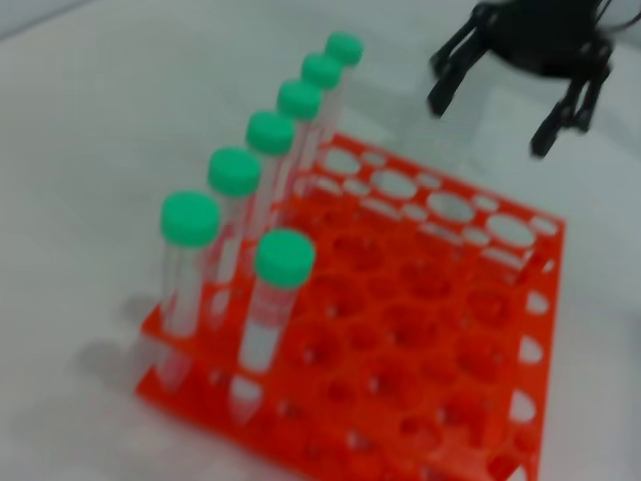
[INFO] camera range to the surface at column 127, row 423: 304 mm
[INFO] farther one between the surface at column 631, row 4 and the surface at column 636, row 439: the surface at column 631, row 4
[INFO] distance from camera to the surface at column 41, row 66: 488 mm
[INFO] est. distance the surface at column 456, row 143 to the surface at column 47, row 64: 322 mm
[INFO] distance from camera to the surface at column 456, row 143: 559 mm
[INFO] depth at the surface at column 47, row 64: 493 mm
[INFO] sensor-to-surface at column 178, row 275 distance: 255 mm
